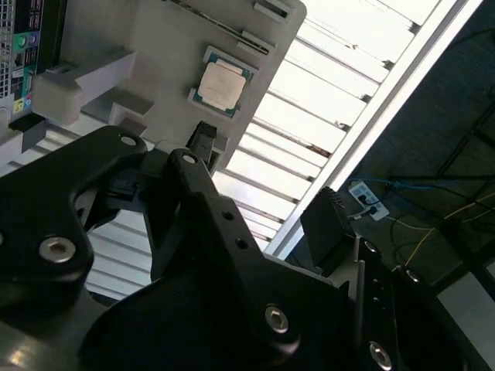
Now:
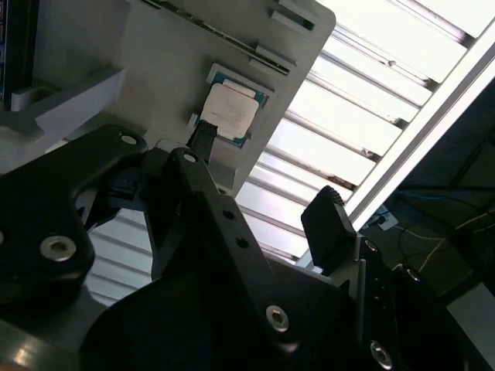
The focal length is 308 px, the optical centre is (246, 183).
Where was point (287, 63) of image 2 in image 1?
[267, 45]
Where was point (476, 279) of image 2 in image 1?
[465, 268]
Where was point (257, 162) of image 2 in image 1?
[245, 132]
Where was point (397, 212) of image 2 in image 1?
[388, 202]
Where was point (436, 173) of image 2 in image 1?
[425, 164]
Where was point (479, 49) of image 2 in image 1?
[424, 34]
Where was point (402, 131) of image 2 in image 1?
[366, 104]
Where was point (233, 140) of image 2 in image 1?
[225, 111]
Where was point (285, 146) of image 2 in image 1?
[268, 117]
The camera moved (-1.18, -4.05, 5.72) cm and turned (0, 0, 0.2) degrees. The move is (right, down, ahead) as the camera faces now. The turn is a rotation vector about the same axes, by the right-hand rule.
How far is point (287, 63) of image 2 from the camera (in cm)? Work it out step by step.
Same point in image 1: (267, 45)
Lens distortion: small
With the camera's turn undone = (267, 45) rotated by (0, 0, -0.2) degrees = (267, 45)
Shift in x = 267 - 287 = -20 px
Pixels from centre = 267 - 246 = 21 px
Depth = (focal length · move right - pixels from centre · move ahead) / shift = (308 · (-1.18) - 21 · 5.72) / (-20) = (-363.44 - 120.12) / (-20) = -483.56 / (-20) = 24.2 cm
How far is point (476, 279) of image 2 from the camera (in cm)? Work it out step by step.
Same point in image 1: (465, 268)
Lens distortion: small
With the camera's turn undone = (465, 268) rotated by (0, 0, -0.2) degrees = (465, 267)
Shift in y = 267 - 279 = -12 px
Pixels from centre = 267 - 183 = 84 px
Depth = (focal length · move down - pixels from centre · move ahead) / shift = (308 · (-4.05) - 84 · 5.72) / (-12) = (-1247.4 - 480.48) / (-12) = -1727.88 / (-12) = 144.0 cm
